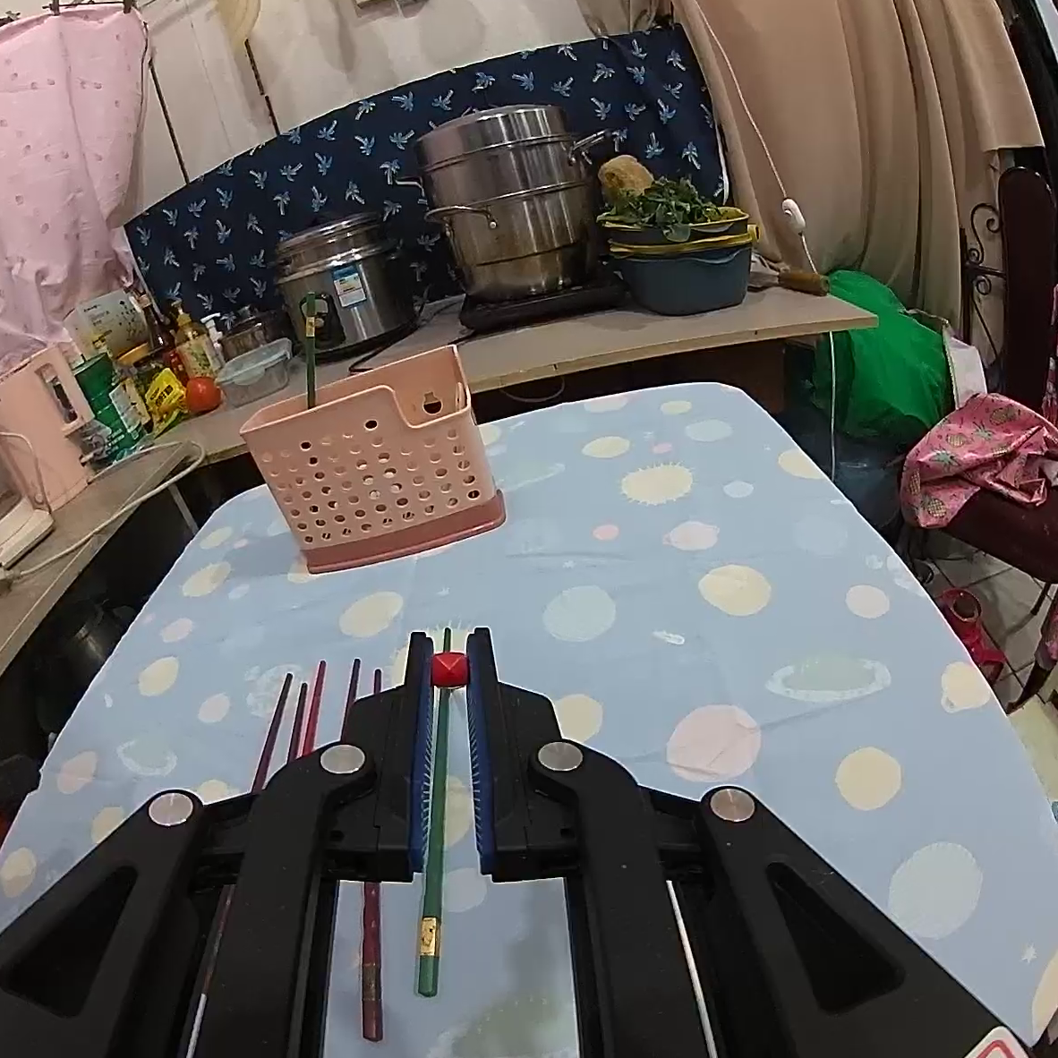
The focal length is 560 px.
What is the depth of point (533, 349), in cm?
76.6
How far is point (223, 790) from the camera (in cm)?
30.4
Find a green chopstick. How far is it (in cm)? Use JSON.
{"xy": [430, 928], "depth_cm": 20.0}
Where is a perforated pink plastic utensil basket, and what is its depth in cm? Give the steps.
Position in the image: (380, 472)
Edges: (275, 497), (478, 434)
Size in pixels = sqrt((478 - 275)^2 + (497 - 434)^2) = 213 px
True size: about 18.1 cm
Depth = focal length * true size / size in pixels = 560 * 18.1 / 213 = 47.6 cm
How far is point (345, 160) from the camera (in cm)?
104.8
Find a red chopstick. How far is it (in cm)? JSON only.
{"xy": [370, 972], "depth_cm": 18.4}
